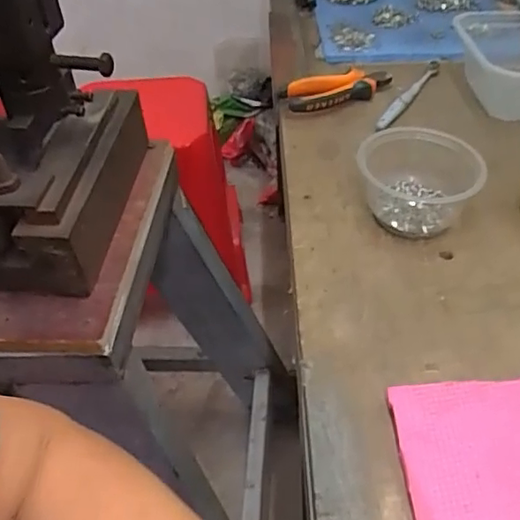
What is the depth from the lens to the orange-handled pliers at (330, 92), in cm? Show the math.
Edges: (283, 99), (392, 78)
Real size across the line of sight ≈ 13.8 cm
Size in the image = √((392 - 283)² + (99 - 78)²) = 111 px
Focal length ≈ 570 px
Distance from the camera = focal length × real size / size in the image = 570 × 13.8 / 111 = 70.9 cm
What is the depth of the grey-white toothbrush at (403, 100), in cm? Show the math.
Edges: (439, 60), (377, 131)
Real size across the line of sight ≈ 11.8 cm
Size in the image = √((439 - 377)² + (131 - 60)²) = 94 px
Distance from the camera = focal length × real size / size in the image = 570 × 11.8 / 94 = 71.6 cm
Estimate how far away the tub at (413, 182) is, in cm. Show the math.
Edges: (358, 172), (487, 172)
Real size across the line of sight ≈ 12.4 cm
Size in the image = 487 - 358 = 129 px
Distance from the camera = focal length × real size / size in the image = 570 × 12.4 / 129 = 54.8 cm
